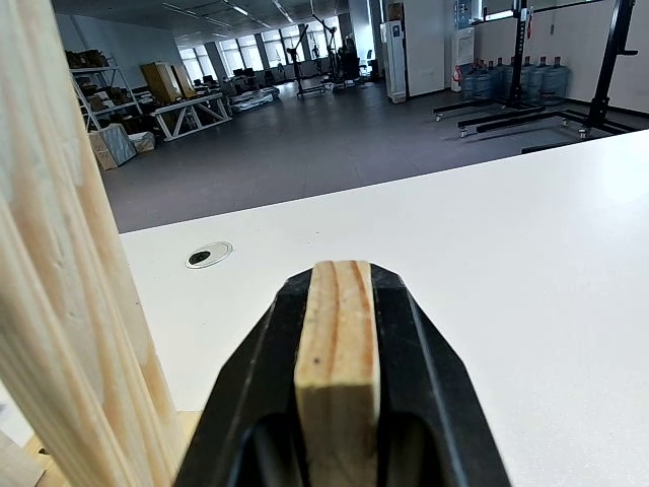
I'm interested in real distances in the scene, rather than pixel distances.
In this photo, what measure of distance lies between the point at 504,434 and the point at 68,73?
235mm

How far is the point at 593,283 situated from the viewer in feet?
0.79

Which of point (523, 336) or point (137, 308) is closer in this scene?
point (137, 308)

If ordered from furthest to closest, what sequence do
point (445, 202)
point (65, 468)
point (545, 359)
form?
point (445, 202) > point (545, 359) > point (65, 468)

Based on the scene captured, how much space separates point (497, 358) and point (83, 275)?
0.22 meters

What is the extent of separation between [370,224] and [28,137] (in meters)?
0.33

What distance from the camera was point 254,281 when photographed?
333 millimetres

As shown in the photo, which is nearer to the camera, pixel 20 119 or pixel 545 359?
pixel 20 119

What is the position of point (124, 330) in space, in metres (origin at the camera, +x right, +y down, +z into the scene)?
(-0.073, 0.025, 0.106)

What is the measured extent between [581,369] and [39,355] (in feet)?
0.84

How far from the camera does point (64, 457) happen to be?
9.2 centimetres

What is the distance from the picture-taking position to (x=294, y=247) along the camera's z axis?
14.83 inches

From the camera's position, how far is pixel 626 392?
0.567 ft

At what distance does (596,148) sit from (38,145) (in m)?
0.58

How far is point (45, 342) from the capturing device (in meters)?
0.08

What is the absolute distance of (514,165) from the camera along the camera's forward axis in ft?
1.46

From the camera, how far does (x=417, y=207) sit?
1.311 ft

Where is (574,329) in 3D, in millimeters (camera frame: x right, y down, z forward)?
(163, 49, 213)

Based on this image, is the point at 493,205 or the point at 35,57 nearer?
the point at 35,57

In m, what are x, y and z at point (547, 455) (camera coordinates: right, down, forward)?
(0.106, 0.101, 0.156)

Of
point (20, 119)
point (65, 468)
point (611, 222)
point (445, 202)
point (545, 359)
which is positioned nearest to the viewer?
point (20, 119)

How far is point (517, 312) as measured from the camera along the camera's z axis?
234 mm

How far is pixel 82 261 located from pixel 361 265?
3.12 inches
